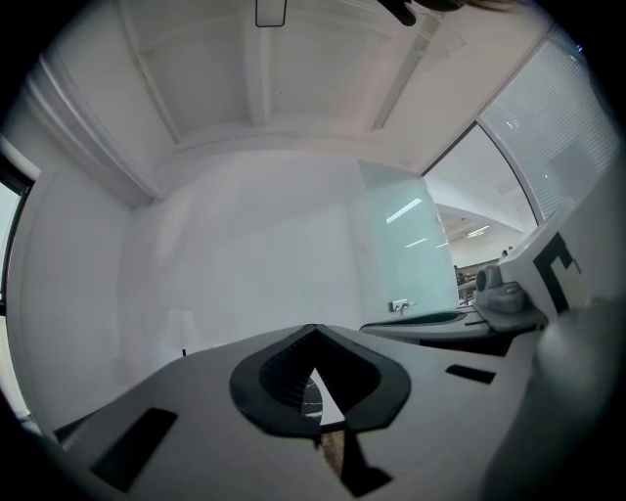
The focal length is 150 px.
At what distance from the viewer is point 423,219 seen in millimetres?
1227

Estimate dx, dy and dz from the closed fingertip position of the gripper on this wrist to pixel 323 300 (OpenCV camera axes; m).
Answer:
(0.064, 0.291, 0.887)

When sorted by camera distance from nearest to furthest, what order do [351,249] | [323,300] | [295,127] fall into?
[323,300]
[351,249]
[295,127]

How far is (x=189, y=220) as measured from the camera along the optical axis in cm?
101.5

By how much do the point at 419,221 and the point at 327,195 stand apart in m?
0.91

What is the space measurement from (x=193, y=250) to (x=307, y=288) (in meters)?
0.93

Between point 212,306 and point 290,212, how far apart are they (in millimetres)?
902

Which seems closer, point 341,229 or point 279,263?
point 279,263

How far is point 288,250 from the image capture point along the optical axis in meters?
1.06

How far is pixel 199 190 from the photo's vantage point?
3.595ft

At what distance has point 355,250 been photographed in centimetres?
113.1

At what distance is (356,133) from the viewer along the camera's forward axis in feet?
5.75

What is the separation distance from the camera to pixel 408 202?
49.19 inches

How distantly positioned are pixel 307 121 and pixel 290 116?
252mm

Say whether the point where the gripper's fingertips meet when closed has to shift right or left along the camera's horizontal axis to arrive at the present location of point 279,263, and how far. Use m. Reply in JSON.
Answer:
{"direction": "left", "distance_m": 0.245}

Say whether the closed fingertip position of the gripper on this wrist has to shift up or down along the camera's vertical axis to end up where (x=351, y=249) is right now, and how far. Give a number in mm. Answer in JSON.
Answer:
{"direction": "up", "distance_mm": 73}

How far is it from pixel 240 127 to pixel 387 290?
2.53 meters

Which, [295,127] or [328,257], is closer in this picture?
[328,257]

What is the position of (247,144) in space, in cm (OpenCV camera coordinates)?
(-76.9, -127.3, 144.6)

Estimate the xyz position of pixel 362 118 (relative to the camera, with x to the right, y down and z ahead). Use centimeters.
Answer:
(73.9, -198.6, 170.9)

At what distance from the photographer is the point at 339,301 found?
3.316 ft

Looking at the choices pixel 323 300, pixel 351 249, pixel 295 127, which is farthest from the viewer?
pixel 295 127

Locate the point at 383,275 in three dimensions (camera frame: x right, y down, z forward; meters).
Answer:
(0.550, 0.186, 1.075)

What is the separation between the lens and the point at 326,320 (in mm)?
963

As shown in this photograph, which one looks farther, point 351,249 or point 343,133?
point 343,133

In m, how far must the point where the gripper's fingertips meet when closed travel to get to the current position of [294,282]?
0.92

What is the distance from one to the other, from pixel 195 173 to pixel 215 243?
84.3 centimetres
